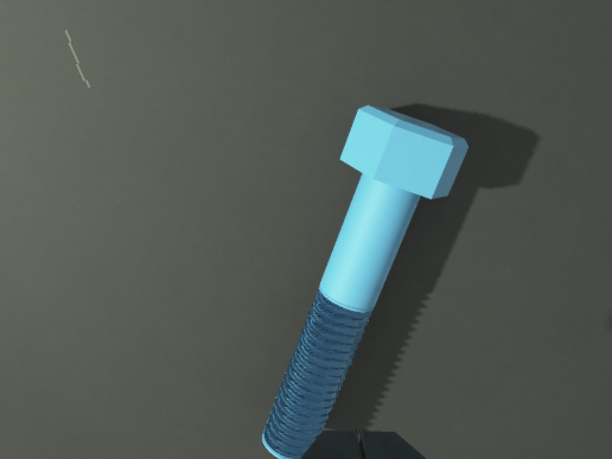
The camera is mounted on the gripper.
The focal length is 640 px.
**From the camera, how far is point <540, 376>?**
19.3 cm

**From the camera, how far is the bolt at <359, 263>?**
16.1 cm

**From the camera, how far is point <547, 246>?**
18.1 cm

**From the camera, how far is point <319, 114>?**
17.0 cm

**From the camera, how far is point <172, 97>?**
16.7 cm

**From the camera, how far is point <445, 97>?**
16.9 cm

